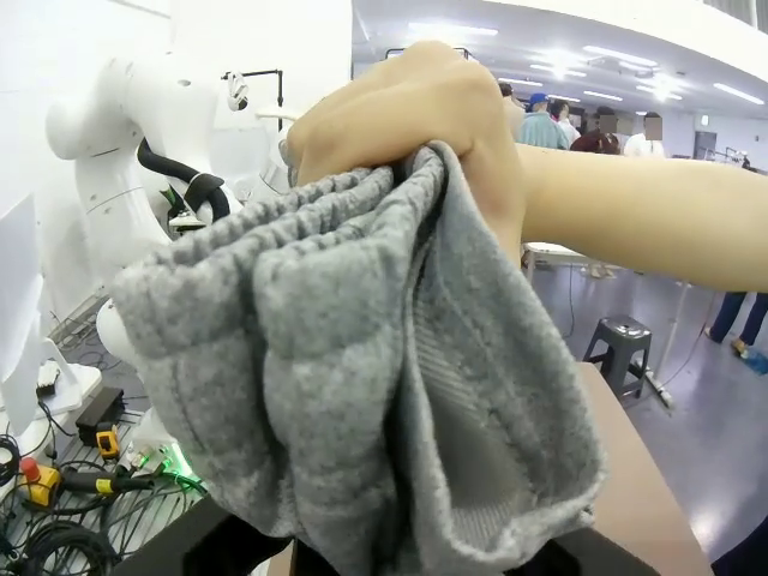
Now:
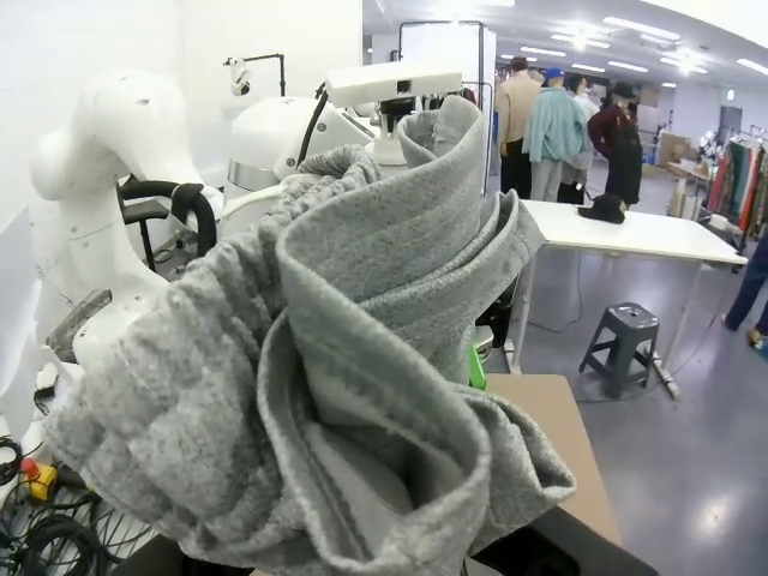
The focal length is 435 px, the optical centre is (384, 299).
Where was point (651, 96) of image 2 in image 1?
[625, 124]
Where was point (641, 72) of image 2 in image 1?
[616, 101]
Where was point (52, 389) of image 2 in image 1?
[52, 387]
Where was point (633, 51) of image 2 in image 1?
[610, 79]
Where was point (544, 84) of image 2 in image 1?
[528, 109]
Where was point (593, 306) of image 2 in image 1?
[582, 323]
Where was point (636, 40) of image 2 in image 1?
[614, 67]
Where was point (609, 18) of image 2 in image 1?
[589, 46]
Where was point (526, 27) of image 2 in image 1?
[506, 56]
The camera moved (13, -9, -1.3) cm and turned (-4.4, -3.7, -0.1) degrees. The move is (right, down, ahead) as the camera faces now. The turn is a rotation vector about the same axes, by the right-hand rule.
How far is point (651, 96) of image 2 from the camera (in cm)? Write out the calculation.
Match in image 1: (625, 124)
Lens distortion: too large to triangulate
Depth ≈ 497.1 cm
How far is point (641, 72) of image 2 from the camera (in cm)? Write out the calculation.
Match in image 1: (616, 101)
Lens distortion: too large to triangulate
Depth ≈ 485.7 cm
